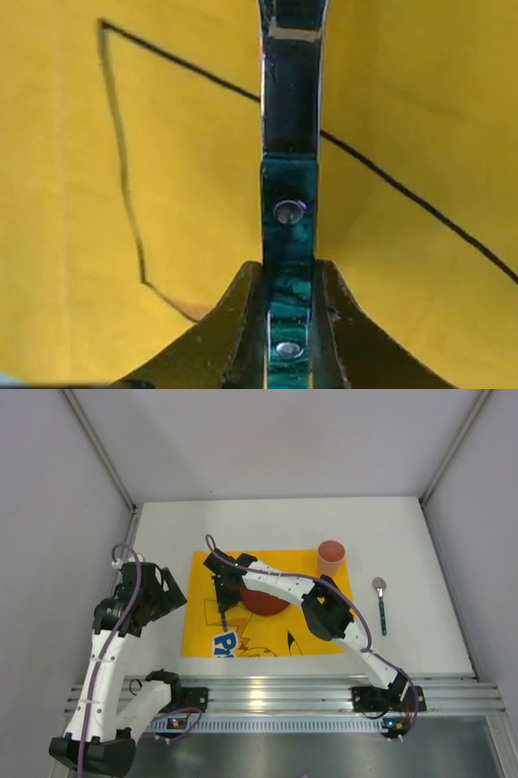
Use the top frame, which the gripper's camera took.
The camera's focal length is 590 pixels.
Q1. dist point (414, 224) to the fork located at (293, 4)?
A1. Approximately 0.062 m.

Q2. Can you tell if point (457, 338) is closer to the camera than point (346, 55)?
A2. No.

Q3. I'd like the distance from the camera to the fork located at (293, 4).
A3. Approximately 0.100 m.

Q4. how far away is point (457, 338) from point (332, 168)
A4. Approximately 0.058 m.

